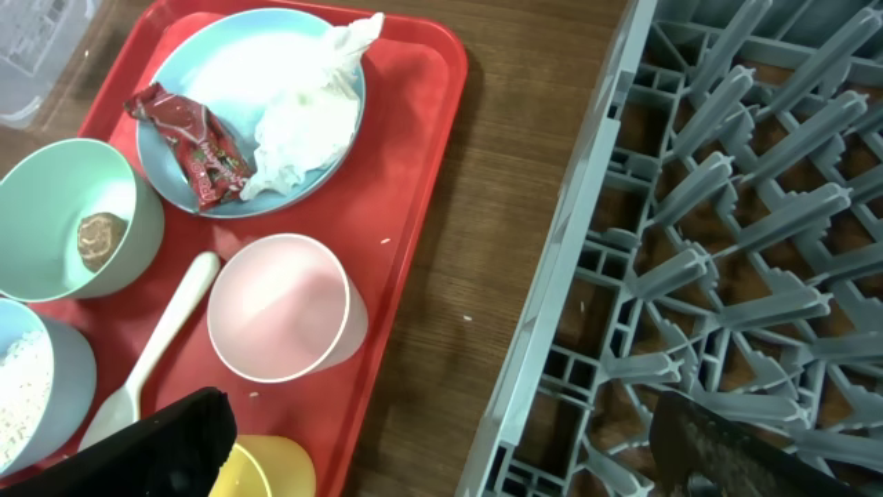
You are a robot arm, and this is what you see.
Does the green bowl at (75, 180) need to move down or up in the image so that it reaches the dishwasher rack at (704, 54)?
up
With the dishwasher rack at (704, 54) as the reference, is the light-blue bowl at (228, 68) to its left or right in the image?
left
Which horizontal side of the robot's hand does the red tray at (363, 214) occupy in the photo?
left
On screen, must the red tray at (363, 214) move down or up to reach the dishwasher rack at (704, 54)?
up
